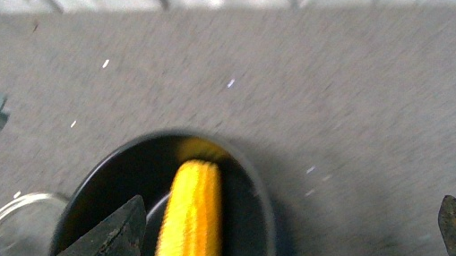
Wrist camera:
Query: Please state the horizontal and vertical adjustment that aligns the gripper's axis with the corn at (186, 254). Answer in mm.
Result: The sideways and vertical offset from the gripper's axis to the corn at (186, 254) is 61 millimetres left and 156 millimetres down.
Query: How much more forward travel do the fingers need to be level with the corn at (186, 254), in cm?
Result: Ignoring sideways offset, the corn at (186, 254) is ahead of the fingertips along the gripper's axis by 11 centimetres.
